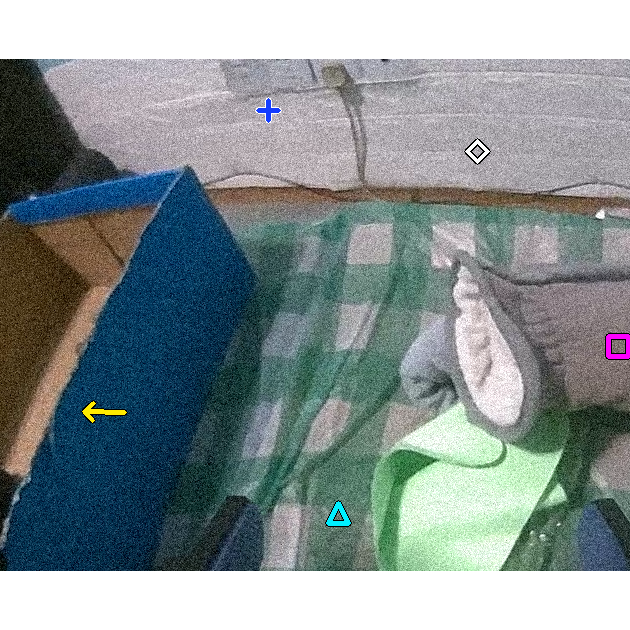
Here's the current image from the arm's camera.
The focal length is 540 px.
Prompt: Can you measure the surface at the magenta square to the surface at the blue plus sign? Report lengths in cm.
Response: 84.7 centimetres

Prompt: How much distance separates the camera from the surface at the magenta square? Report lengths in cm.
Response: 21.0 centimetres

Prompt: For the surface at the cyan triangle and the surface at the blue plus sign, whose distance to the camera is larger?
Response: the surface at the blue plus sign

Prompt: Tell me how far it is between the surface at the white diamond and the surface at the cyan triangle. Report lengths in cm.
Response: 72.0 centimetres

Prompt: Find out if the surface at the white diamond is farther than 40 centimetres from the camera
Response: yes

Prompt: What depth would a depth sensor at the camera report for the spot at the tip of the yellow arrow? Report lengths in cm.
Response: 25.3 centimetres

